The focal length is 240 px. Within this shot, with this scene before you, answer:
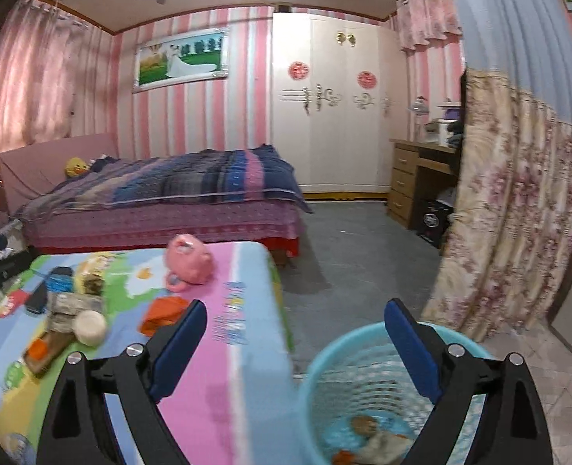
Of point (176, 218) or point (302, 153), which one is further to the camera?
point (302, 153)

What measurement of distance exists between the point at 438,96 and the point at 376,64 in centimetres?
78.5

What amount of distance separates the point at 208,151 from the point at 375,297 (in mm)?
2369

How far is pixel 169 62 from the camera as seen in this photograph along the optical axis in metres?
2.283

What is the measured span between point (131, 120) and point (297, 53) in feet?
7.510

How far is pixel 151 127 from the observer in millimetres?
2621

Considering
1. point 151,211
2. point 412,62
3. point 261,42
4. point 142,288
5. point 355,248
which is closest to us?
point 142,288

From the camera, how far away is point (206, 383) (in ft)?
0.742

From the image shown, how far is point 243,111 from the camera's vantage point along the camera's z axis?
2723 millimetres

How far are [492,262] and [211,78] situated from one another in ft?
10.547

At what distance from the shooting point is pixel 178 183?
1117 millimetres

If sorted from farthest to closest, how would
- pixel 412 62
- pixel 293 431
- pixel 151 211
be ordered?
pixel 412 62 → pixel 151 211 → pixel 293 431

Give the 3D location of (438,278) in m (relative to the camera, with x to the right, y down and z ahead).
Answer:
(0.472, 0.144, 0.634)

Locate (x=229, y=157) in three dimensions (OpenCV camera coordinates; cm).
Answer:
(-45.6, -60.7, 184.9)

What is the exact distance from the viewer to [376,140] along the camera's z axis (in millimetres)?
2434

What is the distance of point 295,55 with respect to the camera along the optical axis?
200.3 centimetres

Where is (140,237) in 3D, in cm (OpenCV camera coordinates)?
(-77.8, 2.6, 112.3)

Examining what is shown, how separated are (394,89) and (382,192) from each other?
1.256 metres

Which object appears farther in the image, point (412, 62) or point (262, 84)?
point (262, 84)

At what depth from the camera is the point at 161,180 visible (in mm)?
1142

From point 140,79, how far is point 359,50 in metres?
2.761

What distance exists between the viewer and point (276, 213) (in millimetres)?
1146

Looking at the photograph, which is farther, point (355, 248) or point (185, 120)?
point (185, 120)
